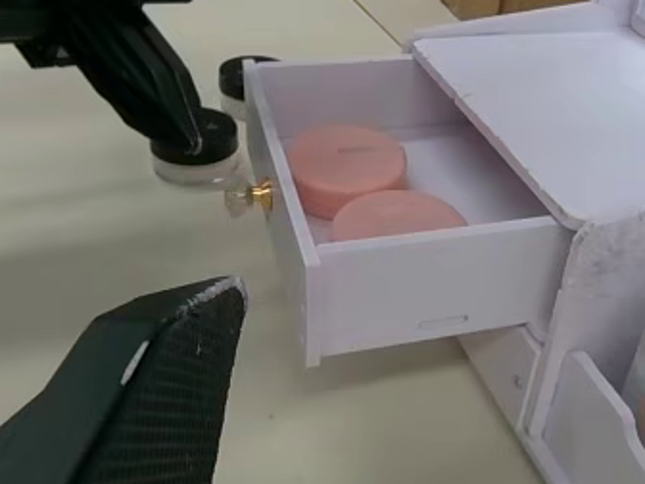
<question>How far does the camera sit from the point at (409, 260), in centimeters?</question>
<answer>24.5 cm</answer>
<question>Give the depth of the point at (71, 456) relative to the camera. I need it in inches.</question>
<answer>2.5 in</answer>
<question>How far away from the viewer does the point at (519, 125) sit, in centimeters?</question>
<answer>29.7 cm</answer>
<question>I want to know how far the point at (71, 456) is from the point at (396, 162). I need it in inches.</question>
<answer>10.6 in</answer>
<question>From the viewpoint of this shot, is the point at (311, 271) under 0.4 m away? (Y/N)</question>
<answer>Y</answer>
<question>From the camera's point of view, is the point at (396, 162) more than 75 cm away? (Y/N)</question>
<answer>N</answer>
